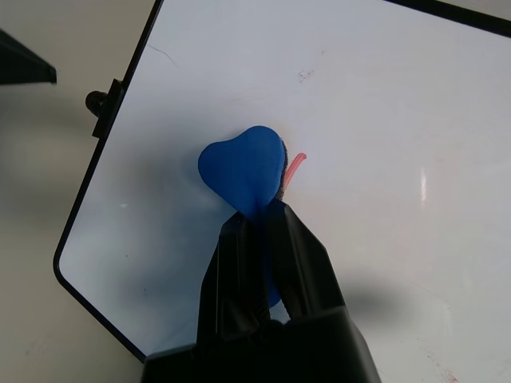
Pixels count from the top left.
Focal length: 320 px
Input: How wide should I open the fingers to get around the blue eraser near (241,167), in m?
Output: 0.032 m.
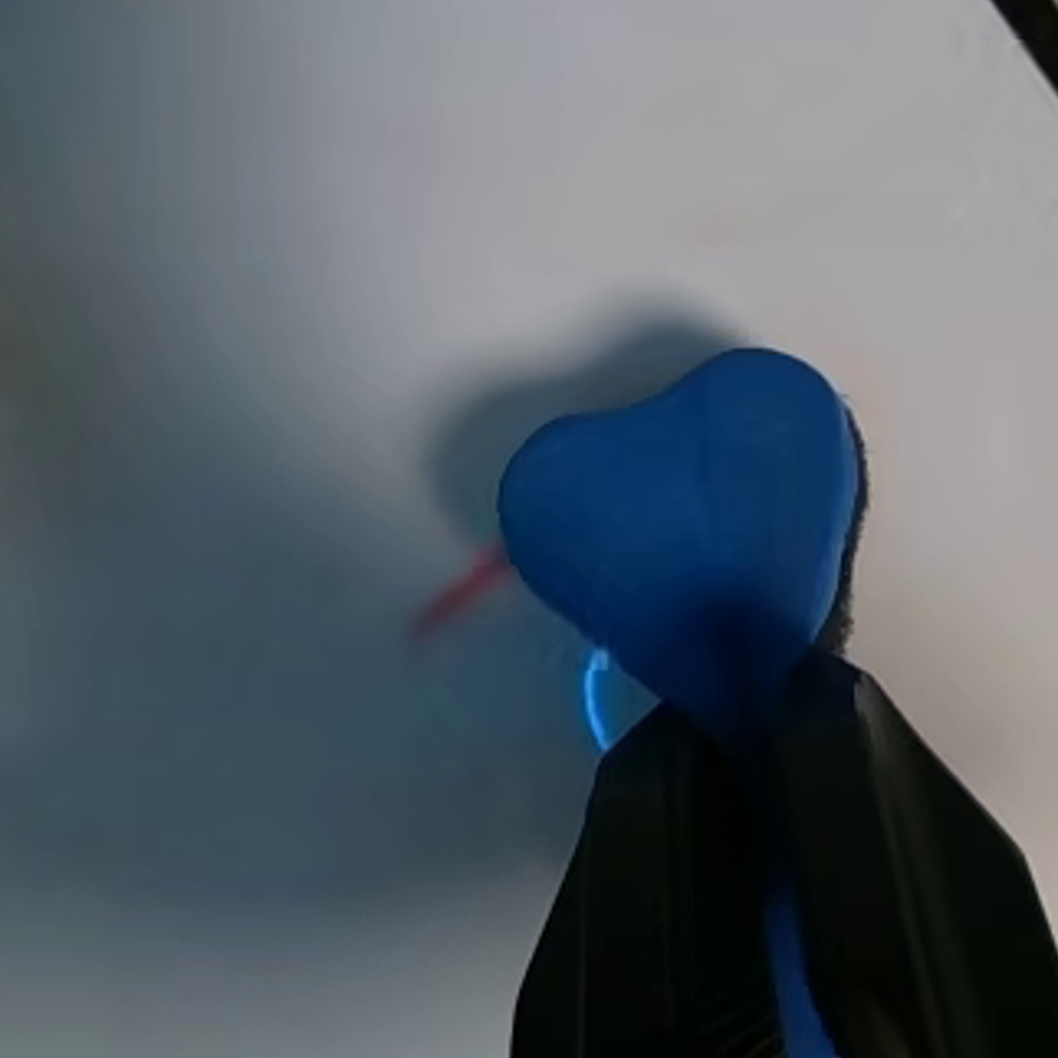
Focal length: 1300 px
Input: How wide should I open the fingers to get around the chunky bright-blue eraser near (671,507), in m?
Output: 0.032 m.
